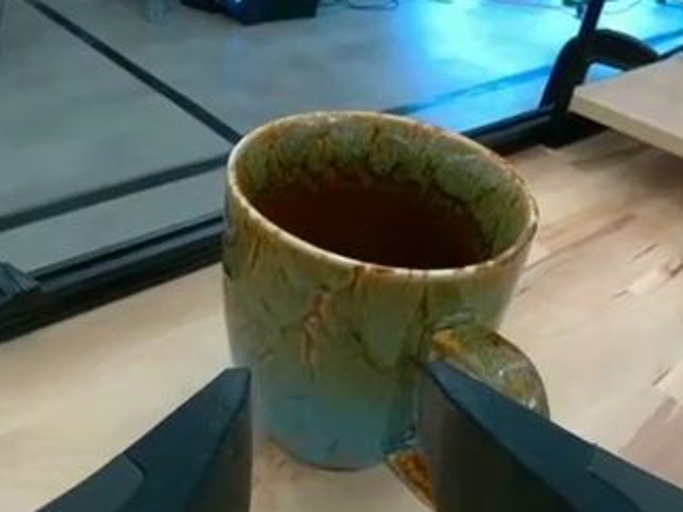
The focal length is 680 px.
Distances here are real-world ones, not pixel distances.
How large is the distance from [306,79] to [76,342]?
2.595m

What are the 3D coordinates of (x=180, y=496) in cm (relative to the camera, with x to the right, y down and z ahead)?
(-1.5, 2.3, 6.2)

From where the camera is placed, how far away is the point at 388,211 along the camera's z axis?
26.8cm

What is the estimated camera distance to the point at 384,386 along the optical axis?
206 millimetres

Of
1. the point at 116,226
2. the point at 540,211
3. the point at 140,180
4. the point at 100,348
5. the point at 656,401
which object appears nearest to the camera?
the point at 100,348

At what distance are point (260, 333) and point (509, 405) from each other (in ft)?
0.429

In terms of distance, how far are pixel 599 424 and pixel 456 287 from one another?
0.157m

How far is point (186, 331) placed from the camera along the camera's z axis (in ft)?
1.020

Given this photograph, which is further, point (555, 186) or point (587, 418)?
point (555, 186)

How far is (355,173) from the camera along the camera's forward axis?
263 mm

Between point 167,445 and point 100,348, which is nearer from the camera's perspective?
point 167,445

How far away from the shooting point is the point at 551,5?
13.564 feet

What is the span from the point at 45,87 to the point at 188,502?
8.751 feet

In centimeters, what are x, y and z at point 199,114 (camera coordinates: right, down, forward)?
(-50.5, -49.6, 238.2)

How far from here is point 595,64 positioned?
27.05 inches

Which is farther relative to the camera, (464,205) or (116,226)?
(116,226)

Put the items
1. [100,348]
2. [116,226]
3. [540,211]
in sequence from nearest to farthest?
[100,348], [540,211], [116,226]

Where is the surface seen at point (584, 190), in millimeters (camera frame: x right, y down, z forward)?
(167, -45, 494)

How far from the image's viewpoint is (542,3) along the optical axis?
4.158 m

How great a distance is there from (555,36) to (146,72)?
2.146 m

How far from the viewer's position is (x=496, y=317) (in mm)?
206

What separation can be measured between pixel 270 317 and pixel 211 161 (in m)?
1.984

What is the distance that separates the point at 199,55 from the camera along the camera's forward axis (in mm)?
2862
